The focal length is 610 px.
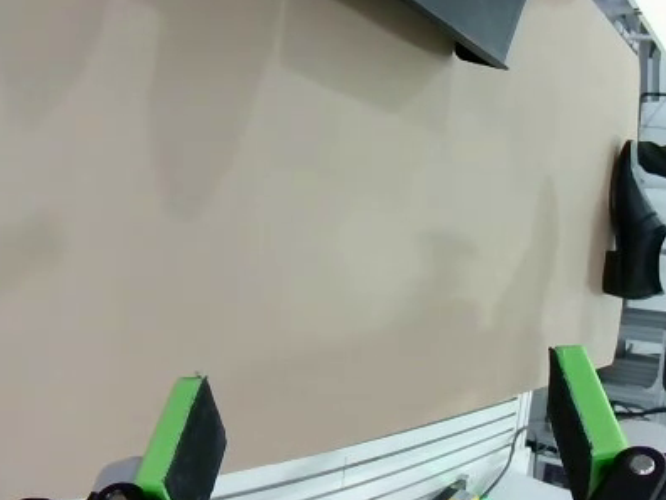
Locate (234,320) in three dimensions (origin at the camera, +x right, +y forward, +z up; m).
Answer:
(-0.067, 0.413, -0.049)

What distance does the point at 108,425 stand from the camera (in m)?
0.35

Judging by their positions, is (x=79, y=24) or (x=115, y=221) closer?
(x=79, y=24)

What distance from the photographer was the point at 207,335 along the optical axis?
0.40 m

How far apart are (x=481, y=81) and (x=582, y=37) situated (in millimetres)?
325

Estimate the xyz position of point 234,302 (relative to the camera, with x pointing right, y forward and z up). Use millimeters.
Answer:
(-67, 411, -36)

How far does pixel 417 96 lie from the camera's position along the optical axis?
0.54 metres

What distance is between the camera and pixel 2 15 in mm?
272

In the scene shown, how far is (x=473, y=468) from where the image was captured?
3.212 ft

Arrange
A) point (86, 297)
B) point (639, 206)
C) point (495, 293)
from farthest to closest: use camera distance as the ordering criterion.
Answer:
point (639, 206)
point (495, 293)
point (86, 297)

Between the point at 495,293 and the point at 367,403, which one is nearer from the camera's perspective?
the point at 367,403

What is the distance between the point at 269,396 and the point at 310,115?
0.21 meters

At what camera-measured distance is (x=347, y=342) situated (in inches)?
19.64

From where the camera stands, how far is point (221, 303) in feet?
1.32

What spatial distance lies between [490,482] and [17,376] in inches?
36.12

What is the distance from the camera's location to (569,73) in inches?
31.16

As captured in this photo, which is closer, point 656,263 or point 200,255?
point 200,255

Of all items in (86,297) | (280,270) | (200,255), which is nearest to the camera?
(86,297)

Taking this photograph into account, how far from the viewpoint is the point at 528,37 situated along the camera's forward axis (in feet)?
2.26

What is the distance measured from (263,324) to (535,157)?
45.2 cm

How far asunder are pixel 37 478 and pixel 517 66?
2.084 ft

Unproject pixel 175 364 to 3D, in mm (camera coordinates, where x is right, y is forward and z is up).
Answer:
(-101, 380, -74)

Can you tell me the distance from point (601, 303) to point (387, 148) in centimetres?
64.1
